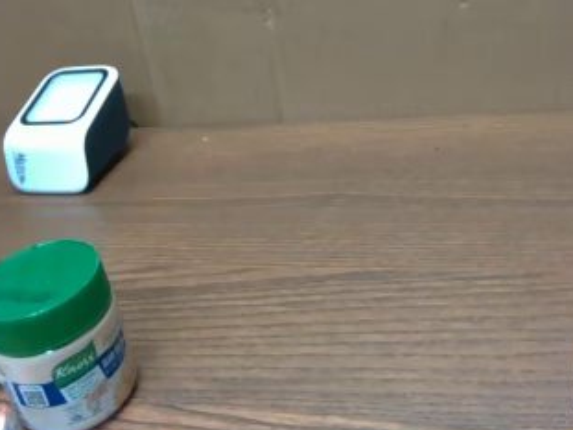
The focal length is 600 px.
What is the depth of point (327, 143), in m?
0.604
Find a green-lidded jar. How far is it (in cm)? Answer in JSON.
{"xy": [45, 309], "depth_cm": 28.3}
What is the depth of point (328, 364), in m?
0.337
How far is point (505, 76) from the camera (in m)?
0.596
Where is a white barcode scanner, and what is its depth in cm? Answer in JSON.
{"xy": [65, 143], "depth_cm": 55.5}
